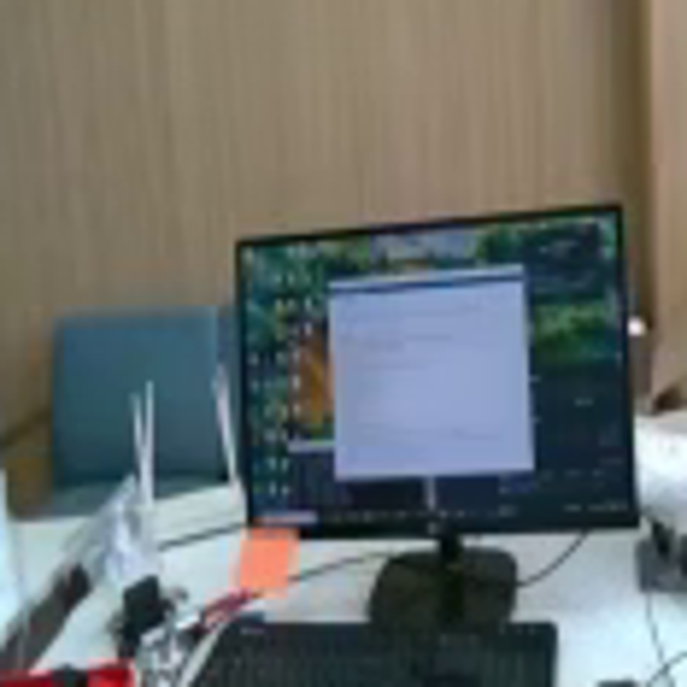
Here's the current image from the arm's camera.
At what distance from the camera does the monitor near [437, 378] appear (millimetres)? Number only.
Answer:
1087
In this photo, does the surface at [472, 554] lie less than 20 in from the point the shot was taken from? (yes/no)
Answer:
no
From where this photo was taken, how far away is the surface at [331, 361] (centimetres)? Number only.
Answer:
112.9
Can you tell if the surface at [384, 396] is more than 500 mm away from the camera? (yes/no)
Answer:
yes
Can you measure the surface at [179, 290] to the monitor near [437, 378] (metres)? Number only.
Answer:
1.954
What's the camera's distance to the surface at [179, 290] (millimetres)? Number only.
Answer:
2907
